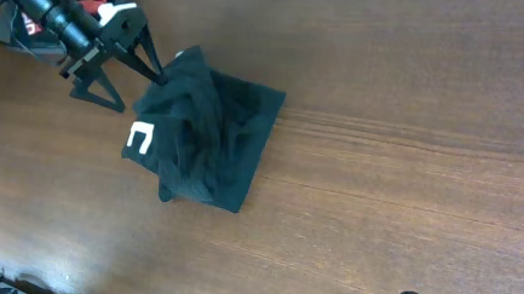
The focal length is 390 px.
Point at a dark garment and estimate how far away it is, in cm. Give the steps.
Pixel: (211, 111)
Edges: (172, 196), (220, 73)
Span in the image = sqrt((220 - 172)**2 + (196 - 73)**2) = 132 px
True span ~ 19.9 cm
Distance from the camera = focal length * true span / span in the image = 390 * 19.9 / 132 = 58.8 cm
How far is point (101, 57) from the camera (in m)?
0.48
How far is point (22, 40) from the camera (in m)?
0.82
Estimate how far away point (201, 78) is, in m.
0.59
